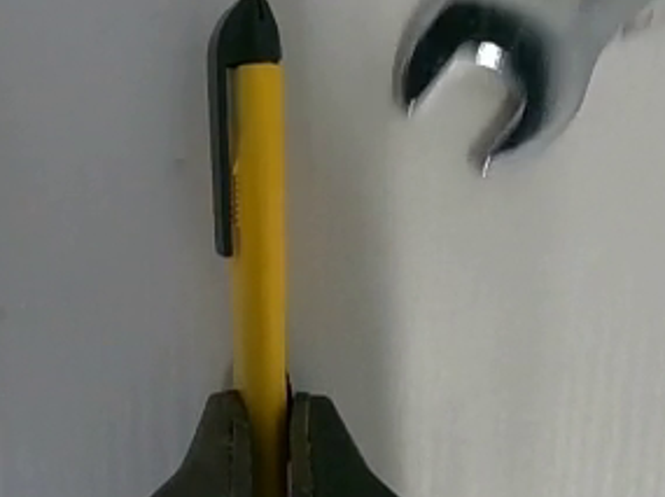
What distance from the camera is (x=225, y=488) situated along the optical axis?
10.2 cm

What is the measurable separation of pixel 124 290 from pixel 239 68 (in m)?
0.041

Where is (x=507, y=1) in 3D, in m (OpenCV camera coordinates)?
(0.028, -0.039, 0.149)

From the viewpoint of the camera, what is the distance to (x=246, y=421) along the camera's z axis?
0.427 ft

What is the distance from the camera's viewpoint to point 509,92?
5.90 inches

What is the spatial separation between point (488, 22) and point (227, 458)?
0.081 meters

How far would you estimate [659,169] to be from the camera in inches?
6.09

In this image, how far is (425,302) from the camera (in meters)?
0.152

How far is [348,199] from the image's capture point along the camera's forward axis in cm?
14.9

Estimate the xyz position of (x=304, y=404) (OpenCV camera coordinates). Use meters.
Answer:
(-0.004, 0.024, 0.140)

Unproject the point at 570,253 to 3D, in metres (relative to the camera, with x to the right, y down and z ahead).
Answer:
(0.039, 0.001, 0.154)

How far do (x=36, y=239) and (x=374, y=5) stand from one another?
0.065 meters

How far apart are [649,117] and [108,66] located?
8.8 centimetres

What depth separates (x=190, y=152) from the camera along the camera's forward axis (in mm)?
145

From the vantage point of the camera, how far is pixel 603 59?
0.499ft

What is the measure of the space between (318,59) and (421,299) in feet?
0.138

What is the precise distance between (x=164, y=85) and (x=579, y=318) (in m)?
0.078

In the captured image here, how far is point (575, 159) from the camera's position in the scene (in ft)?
0.501
